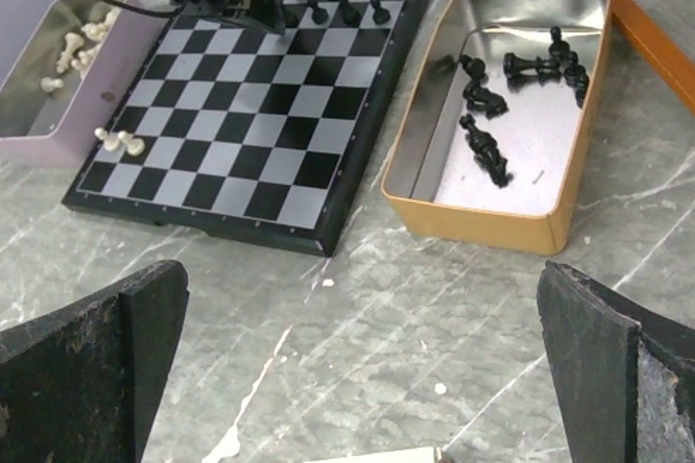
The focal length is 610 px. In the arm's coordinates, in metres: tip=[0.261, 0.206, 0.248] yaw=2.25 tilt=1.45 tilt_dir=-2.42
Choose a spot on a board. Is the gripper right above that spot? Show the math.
Board: pixel (254, 106)
Going straight down, the gripper lands at: (512, 456)
Offset right in the image ≈ -0.187 m
Offset up in the image ≈ 0.289 m
Image right, in the arm's axes = (cos(yaw), sin(yaw)) = (cos(2.25), sin(2.25)) = (-0.628, 0.778)
Image up, in the arm's axes = (-sin(yaw), cos(yaw)) = (-0.778, -0.628)
Move = offset right × image right + offset up × image up = -0.187 × (-0.628, 0.778) + 0.289 × (-0.778, -0.628) = (-0.107, -0.327) m
Target = tip + move = (0.261, 0.206) + (-0.107, -0.327) = (0.154, -0.121) m
Distance to move = √((-0.107)² + (-0.327)²) = 0.344 m
Lined up (within 0.02 m)? 0.344 ≥ 0.02, so no
